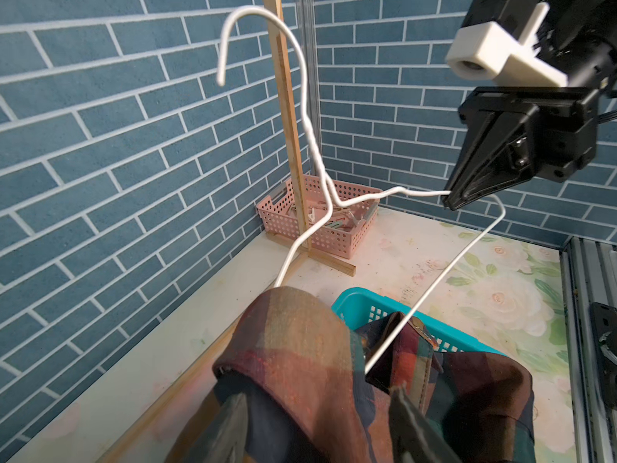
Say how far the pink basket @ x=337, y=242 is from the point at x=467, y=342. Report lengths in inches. 12.9 in or so.
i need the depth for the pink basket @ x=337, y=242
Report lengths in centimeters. 60.3 cm from the camera.
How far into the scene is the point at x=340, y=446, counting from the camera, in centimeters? Depth: 9.3 cm.
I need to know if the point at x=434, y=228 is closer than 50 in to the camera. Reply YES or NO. YES
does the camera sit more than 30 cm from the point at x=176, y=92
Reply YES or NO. YES
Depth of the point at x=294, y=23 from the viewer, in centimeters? About 68.8 cm.
